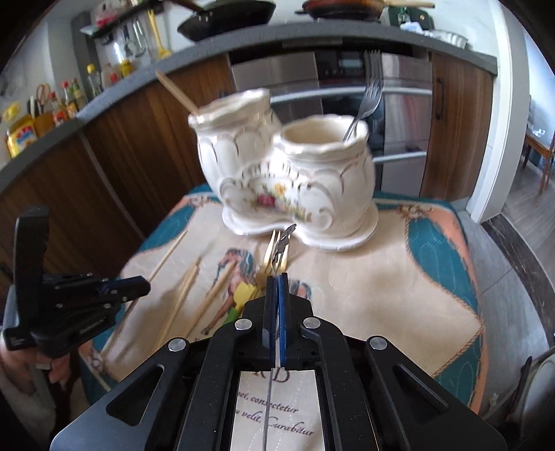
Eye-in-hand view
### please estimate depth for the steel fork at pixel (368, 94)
14.3 centimeters.

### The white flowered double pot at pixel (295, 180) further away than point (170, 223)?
No.

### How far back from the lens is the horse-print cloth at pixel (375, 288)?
17.3 centimeters.

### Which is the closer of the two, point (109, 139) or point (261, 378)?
Point (261, 378).

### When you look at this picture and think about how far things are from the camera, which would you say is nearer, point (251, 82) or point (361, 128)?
Point (361, 128).

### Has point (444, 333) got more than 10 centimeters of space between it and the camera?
Yes.

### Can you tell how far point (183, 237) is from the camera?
27.8 centimeters.

